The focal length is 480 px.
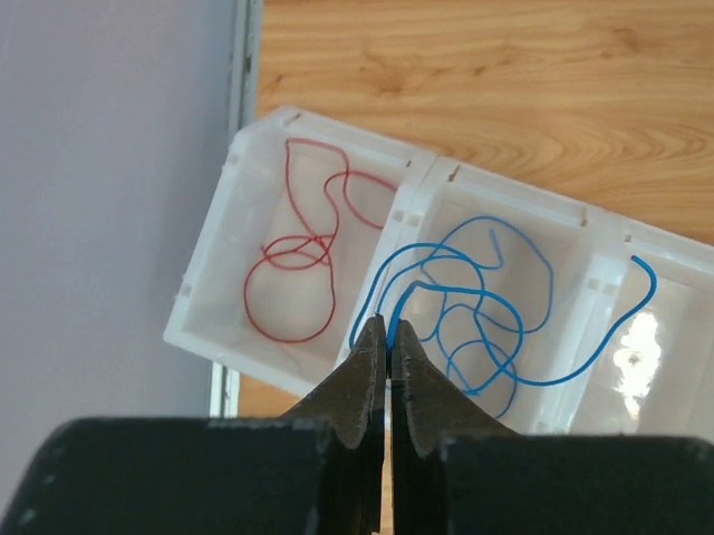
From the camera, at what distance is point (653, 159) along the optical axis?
0.341 metres

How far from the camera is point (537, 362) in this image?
0.332 m

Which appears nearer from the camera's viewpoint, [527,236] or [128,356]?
[128,356]

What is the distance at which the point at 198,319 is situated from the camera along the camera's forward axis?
12.84 inches

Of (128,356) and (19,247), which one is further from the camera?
(128,356)

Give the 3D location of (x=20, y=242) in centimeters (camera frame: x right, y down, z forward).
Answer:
(-16.0, -1.2, 24.1)

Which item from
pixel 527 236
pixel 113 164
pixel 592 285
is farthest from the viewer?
pixel 527 236

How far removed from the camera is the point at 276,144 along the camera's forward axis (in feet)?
1.139

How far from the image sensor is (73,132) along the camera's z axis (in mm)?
268

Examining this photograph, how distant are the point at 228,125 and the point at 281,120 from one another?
104 millimetres

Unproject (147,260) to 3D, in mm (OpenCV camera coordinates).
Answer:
(-141, -5, 338)

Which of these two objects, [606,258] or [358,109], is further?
[358,109]

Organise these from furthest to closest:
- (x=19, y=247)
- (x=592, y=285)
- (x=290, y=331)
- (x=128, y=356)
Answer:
(x=290, y=331)
(x=128, y=356)
(x=592, y=285)
(x=19, y=247)

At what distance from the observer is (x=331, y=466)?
0.034 m

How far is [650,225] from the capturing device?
308mm

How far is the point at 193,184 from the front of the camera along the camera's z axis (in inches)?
15.35

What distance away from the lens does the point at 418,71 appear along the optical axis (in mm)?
376

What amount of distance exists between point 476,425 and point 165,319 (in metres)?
0.329

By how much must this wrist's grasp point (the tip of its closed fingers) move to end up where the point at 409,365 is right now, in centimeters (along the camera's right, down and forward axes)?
(0.1, 0.2, -4.7)

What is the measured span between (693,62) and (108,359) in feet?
1.493

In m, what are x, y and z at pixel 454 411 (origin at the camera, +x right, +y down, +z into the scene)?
(0.016, 0.024, 0.078)

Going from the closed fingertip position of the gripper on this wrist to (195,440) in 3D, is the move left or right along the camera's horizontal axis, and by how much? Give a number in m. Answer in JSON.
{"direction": "left", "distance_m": 0.021}

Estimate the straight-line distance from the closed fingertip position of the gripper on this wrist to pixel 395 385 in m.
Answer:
0.057

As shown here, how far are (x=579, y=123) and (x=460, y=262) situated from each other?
0.456 ft

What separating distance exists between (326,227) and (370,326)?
0.835 ft

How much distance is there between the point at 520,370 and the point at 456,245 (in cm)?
10.4

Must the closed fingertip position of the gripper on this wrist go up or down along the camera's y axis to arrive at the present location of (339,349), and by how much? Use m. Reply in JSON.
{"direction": "down", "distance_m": 0.043}
